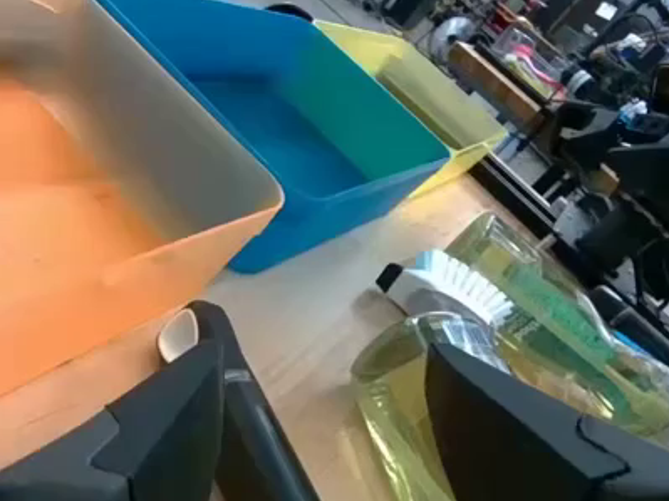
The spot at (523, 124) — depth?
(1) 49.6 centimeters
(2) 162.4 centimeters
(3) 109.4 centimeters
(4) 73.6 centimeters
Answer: (2)
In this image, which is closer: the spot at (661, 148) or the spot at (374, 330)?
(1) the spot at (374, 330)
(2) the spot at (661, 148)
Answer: (1)
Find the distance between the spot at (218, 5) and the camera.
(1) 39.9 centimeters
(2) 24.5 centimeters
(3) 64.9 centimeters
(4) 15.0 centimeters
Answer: (1)
